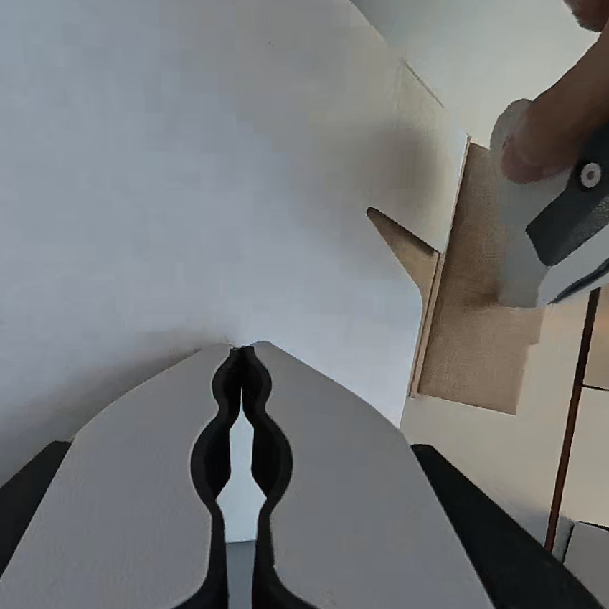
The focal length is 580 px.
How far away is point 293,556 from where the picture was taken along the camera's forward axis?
72 millimetres

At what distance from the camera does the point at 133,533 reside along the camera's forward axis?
73mm

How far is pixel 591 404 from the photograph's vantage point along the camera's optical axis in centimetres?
41.7

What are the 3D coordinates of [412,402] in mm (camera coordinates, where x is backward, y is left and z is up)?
(-229, -41, -41)

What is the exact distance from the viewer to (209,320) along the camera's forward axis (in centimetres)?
14.5

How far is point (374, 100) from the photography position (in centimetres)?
19.5

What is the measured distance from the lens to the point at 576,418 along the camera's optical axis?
1.295ft

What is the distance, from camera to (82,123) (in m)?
0.117

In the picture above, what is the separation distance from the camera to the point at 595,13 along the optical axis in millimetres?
181

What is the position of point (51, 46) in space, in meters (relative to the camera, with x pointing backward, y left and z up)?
(-0.112, 0.049, 0.047)

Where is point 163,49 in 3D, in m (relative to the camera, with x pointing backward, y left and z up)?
(-0.132, 0.032, 0.053)

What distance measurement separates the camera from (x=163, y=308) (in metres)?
0.134
